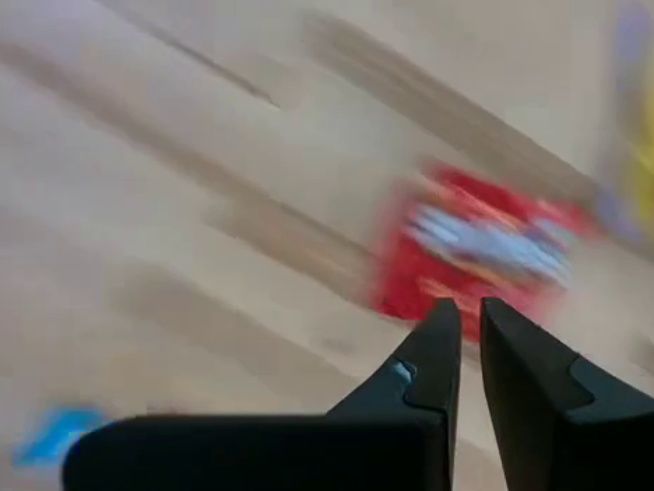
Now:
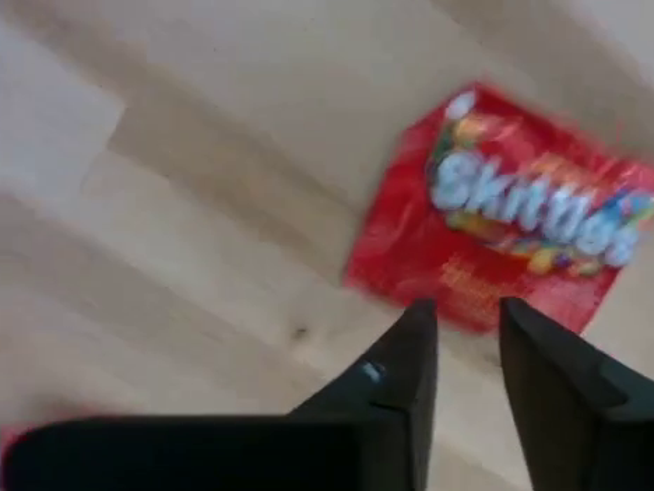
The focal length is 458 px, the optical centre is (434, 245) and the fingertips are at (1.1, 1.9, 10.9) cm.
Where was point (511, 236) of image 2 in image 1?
[481, 264]
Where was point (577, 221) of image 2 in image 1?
[522, 249]
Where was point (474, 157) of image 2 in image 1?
[442, 211]
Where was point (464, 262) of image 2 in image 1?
[451, 285]
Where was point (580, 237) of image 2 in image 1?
[526, 259]
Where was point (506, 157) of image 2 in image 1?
[464, 209]
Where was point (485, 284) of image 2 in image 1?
[468, 300]
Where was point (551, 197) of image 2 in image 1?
[501, 234]
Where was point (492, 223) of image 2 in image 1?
[465, 255]
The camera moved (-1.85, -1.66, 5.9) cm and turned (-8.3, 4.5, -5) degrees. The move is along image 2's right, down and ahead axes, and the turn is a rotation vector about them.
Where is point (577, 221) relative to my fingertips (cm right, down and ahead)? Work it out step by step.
Match in image 1: (522, 249)
Lens distortion: small
Corrected for the turn = (522, 249) rotated by (8.3, -4.5, 5) degrees = (488, 189)
Disparity in x = 488 - 577 = -89 px
Pixels from centre = 488 - 434 = 54 px
Depth = (focal length * move right - pixels from centre * move ahead) / disparity = (458 * (-1.85) - 54 * 5.9) / (-89) = (-847.3 - 318.6) / (-89) = -1165.9 / (-89) = 13.1 cm
Right of the camera = (x - centre x) * depth / focal length = (577 - 434) * 13.1 / 458 = 4.1 cm
Down from the camera = (y - centre y) * depth / focal length = (221 - 245) * 13.1 / 458 = -0.7 cm
From the fingertips = (right, down, depth) - fingertips = (4.1, -0.7, 13.1) - (1.1, 1.9, 10.9) = (3.0, -2.6, 2.2) cm
Between the fingers? no
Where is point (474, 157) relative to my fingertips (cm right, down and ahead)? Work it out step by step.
Match in image 1: (442, 211)
Lens distortion: small
Corrected for the turn = (442, 211) rotated by (8.3, -4.5, 5) degrees = (412, 142)
Disparity in x = 412 - 474 = -62 px
Pixels from centre = 412 - 434 = -22 px
Depth = (focal length * move right - pixels from centre * move ahead) / disparity = (458 * (-1.85) - (-22) * 5.9) / (-62) = (-847.3 - (-129.8)) / (-62) = -717.5 / (-62) = 11.6 cm
Right of the camera = (x - centre x) * depth / focal length = (474 - 434) * 11.6 / 458 = 1.0 cm
Down from the camera = (y - centre y) * depth / focal length = (157 - 245) * 11.6 / 458 = -2.2 cm
From the fingertips = (right, down, depth) - fingertips = (1.0, -2.2, 11.6) - (1.1, 1.9, 10.9) = (-0.1, -4.1, 0.7) cm
Between the fingers? no
